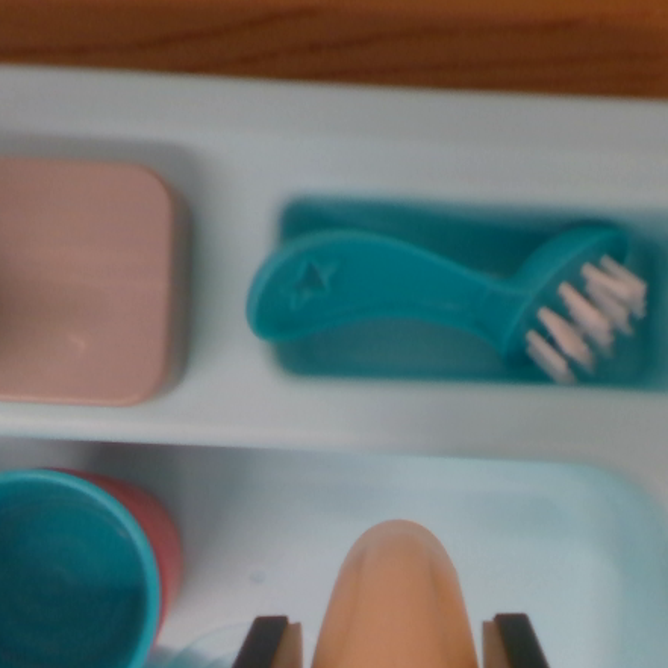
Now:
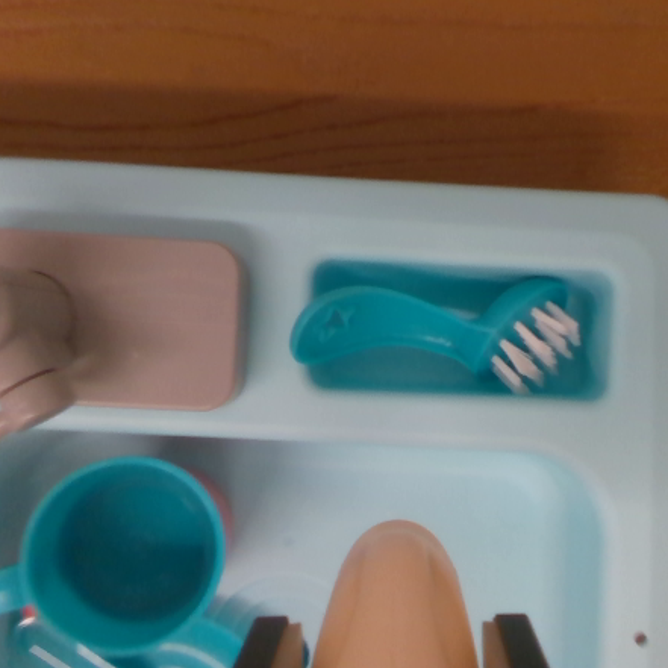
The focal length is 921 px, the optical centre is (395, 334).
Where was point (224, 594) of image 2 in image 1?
[173, 647]
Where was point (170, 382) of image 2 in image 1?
[75, 364]
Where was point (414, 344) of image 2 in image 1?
[420, 314]
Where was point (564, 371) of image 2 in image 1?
[621, 354]
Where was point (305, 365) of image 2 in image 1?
[269, 342]
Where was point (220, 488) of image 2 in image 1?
[167, 508]
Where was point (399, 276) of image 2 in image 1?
[399, 221]
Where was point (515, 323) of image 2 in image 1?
[560, 284]
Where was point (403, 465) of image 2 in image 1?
[406, 477]
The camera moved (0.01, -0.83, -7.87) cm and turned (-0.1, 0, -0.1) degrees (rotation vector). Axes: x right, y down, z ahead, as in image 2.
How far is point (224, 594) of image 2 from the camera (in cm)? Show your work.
In image 1: (173, 647)
Lens distortion: small
Corrected for the turn = (173, 647) rotated by (0.1, 0, 0.1) degrees = (173, 645)
Parallax in x = 173 − 224 = -51 px
Pixels from centre = 173 − 395 = -222 px
Depth = (focal length × move right − pixels from centre × move ahead) / parallax = (921 × 0.01 − (-222) × (-7.87)) / (-51) = (9.21 − 1747.14) / (-51) = -1737.93 / (-51) = 34.1 cm
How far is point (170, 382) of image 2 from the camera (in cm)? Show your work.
In image 1: (75, 364)
Lens distortion: small
Corrected for the turn = (75, 364) rotated by (0.1, 0, 0.1) degrees = (75, 362)
Parallax in x = 75 − 170 = -95 px
Pixels from centre = 75 − 395 = -320 px
Depth = (focal length × move right − pixels from centre × move ahead) / parallax = (921 × 0.01 − (-320) × (-7.87)) / (-95) = (9.21 − 2518.4) / (-95) = -2509.19 / (-95) = 26.4 cm
